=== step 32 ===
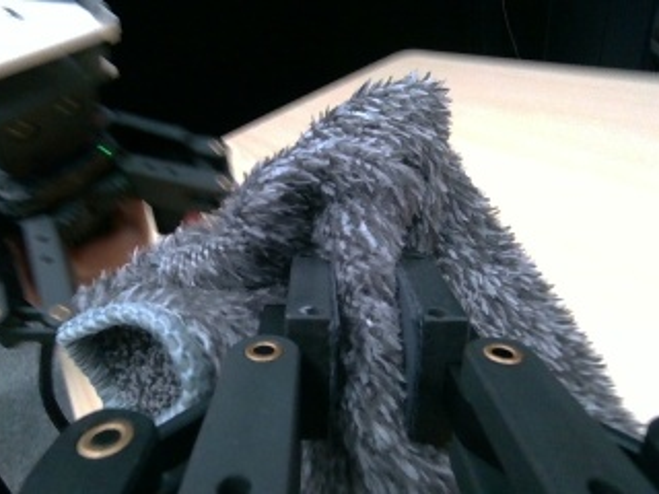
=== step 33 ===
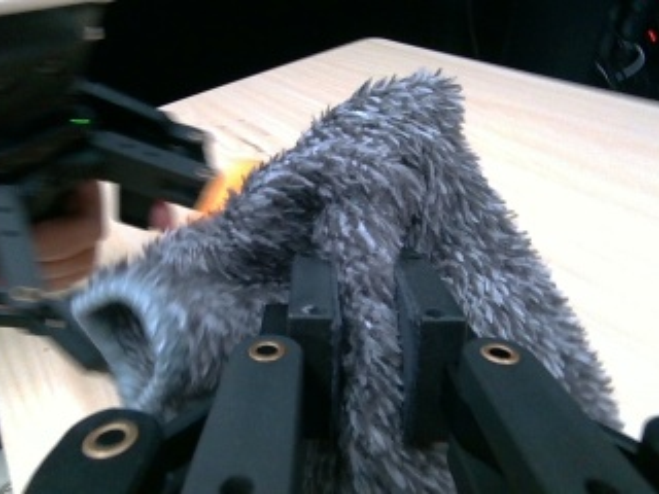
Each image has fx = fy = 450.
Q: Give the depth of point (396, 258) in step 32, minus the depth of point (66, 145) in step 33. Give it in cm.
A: -8.3
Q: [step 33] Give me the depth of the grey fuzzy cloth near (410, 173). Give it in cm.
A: 9.4
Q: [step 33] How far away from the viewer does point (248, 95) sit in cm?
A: 56.5
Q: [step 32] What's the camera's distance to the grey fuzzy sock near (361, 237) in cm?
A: 8.7
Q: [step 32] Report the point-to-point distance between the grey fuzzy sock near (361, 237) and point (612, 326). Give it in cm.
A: 22.5
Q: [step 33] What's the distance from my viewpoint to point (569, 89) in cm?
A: 50.6
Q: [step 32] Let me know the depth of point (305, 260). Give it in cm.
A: 9.1
